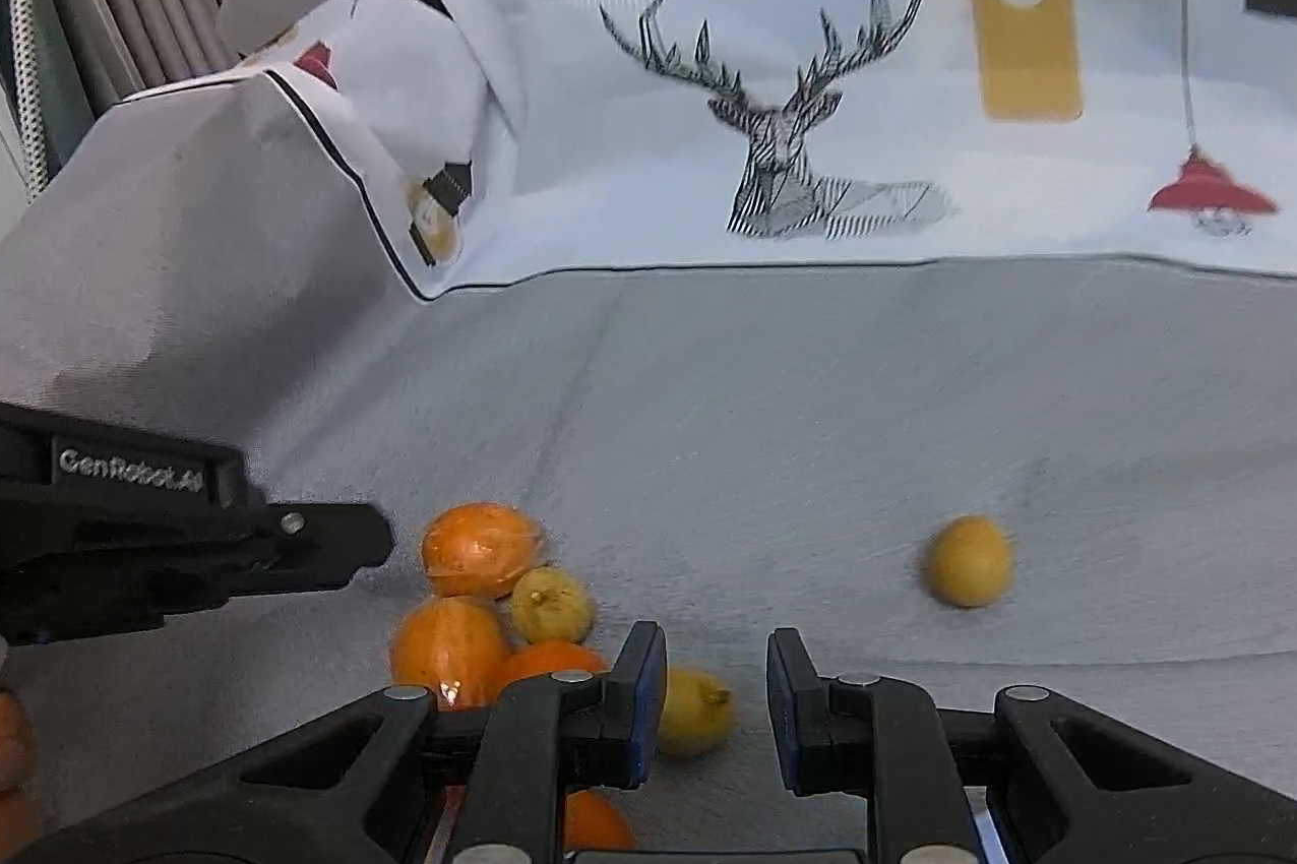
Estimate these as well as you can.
With the camera held level facing south, which way from centre lies the lone yellow fruit @ (970, 560), west or east? Answer: West.
Someone sees this photo directly on a screen. Which half, left or right, should they look at to find the part of the grey cloth @ (1132, 436)? Answer: Right.
